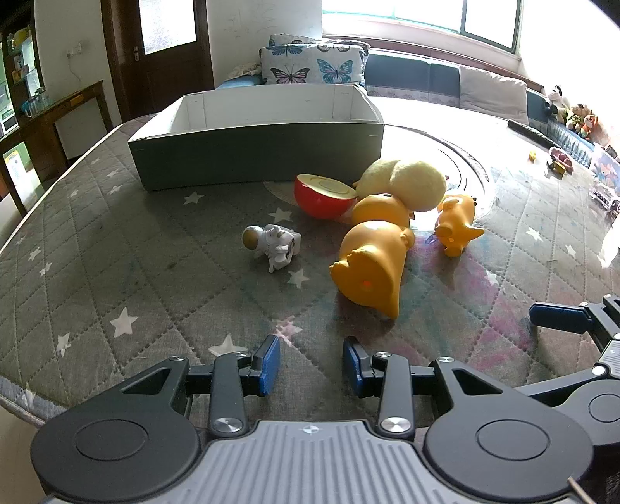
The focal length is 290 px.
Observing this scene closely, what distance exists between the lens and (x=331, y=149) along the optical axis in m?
0.268

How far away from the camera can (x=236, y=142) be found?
0.843ft

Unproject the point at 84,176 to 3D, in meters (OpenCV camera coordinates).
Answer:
(-0.391, -0.167, 0.361)

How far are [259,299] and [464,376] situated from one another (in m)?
0.145

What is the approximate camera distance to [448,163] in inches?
13.87

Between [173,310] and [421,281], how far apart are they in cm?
18.4

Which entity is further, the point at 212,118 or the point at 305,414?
the point at 212,118

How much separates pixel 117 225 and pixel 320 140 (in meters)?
0.233

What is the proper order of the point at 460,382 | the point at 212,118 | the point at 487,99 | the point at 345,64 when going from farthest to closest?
the point at 487,99
the point at 345,64
the point at 212,118
the point at 460,382

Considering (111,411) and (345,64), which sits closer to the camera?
(111,411)

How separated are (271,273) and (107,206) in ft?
0.824

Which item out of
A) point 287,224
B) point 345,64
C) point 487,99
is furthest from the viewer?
point 487,99

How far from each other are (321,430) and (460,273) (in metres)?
0.196

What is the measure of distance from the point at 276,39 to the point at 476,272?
182.4cm

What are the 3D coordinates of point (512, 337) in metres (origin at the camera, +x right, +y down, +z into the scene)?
(0.148, 0.047, 0.172)

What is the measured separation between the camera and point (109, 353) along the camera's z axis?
16.3 centimetres

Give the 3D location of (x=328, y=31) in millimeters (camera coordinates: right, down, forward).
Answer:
(139, -2022, 1784)

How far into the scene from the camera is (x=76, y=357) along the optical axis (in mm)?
157

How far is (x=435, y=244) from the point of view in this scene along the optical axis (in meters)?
0.235

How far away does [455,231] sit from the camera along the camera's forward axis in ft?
0.675

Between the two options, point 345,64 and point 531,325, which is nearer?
point 531,325

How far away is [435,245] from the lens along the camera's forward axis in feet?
0.769

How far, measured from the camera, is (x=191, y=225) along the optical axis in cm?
25.4
